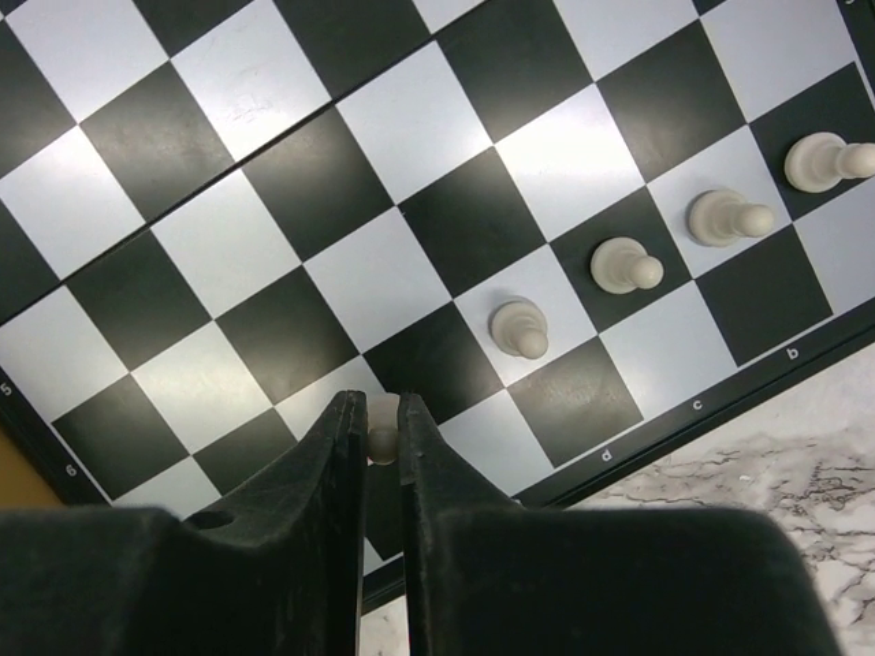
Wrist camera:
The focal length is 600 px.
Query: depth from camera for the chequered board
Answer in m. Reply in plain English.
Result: The distance from the camera to the chequered board comes out to 0.166 m.
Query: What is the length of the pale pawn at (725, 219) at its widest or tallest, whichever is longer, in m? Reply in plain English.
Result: Along its longest axis, the pale pawn at (725, 219) measures 0.023 m.
